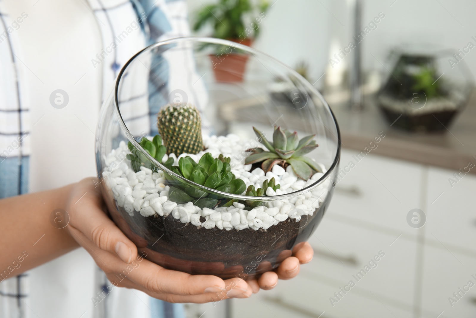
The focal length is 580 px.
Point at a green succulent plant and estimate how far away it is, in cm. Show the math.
Pixel: (204, 178)
Edges: (167, 182), (242, 180)
Apparent size = √((242 - 167)² + (182 - 180)²) = 75 px
True size ≈ 5.8 cm
Depth = focal length · true size / apparent size = 580 · 5.8 / 75 = 44.9 cm
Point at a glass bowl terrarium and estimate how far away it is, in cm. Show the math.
Pixel: (214, 159)
Edges: (111, 93), (316, 224)
Apparent size = √((316 - 111)² + (224 - 93)²) = 243 px
True size ≈ 20.8 cm
Depth = focal length · true size / apparent size = 580 · 20.8 / 243 = 49.6 cm
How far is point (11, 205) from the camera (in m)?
0.60
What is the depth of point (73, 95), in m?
0.65
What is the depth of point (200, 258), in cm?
47.3
